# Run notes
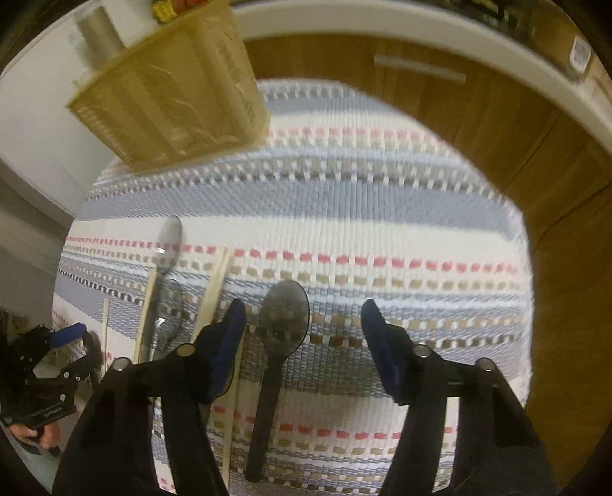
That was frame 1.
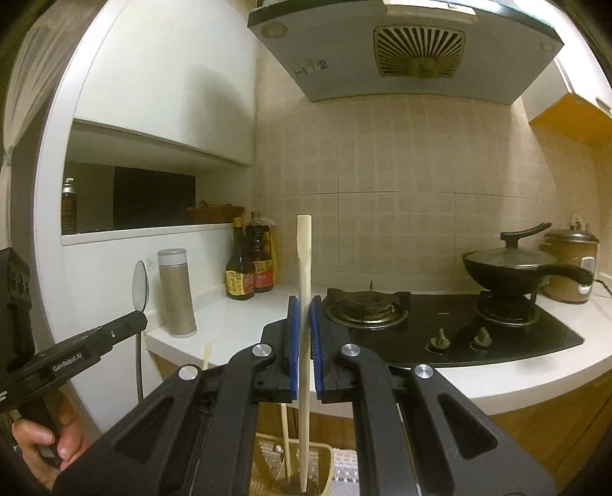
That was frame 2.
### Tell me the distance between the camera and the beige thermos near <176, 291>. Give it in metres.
The beige thermos near <176, 291> appears at a camera distance of 0.458 metres.

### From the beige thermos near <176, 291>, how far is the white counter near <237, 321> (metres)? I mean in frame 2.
Between the beige thermos near <176, 291> and the white counter near <237, 321>, the distance is 0.192 metres.

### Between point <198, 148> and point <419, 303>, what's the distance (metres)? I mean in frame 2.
Point <419, 303> lies at a distance from point <198, 148> of about 0.840 metres.

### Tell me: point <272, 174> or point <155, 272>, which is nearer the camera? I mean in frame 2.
Looking at point <272, 174> and point <155, 272>, what sits nearer the lens is point <155, 272>.

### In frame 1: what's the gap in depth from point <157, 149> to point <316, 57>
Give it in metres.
Subtracting the depth of point <157, 149> from that of point <316, 57> gives 0.064 metres.

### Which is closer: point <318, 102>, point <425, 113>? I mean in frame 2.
Of point <318, 102> and point <425, 113>, nearest the camera position is point <425, 113>.

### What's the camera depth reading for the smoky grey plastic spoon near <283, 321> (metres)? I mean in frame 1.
The distance between the camera and the smoky grey plastic spoon near <283, 321> comes out to 0.156 metres.

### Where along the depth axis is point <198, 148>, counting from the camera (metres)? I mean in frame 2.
The camera sees point <198, 148> at a depth of 0.652 metres.

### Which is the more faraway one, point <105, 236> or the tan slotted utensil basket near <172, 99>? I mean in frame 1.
Comparing point <105, 236> with the tan slotted utensil basket near <172, 99>, the object at greater depth is point <105, 236>.

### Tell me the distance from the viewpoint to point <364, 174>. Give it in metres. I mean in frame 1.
The depth at point <364, 174> is 0.184 metres.

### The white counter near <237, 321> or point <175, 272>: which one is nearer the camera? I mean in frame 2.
Between the white counter near <237, 321> and point <175, 272>, the one closer to the camera is point <175, 272>.

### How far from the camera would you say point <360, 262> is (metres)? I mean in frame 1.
Seen from the camera, point <360, 262> lies at a depth of 0.162 metres.

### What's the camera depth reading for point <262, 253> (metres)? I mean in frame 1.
The camera sees point <262, 253> at a depth of 0.175 metres.

